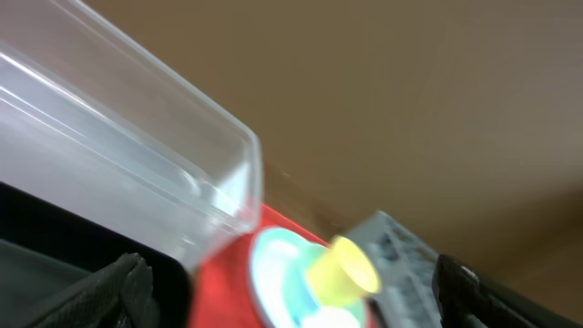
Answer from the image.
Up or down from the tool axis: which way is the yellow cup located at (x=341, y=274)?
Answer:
down
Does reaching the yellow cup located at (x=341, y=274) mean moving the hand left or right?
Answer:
right
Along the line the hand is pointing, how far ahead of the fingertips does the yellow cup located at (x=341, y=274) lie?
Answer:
roughly 7 inches
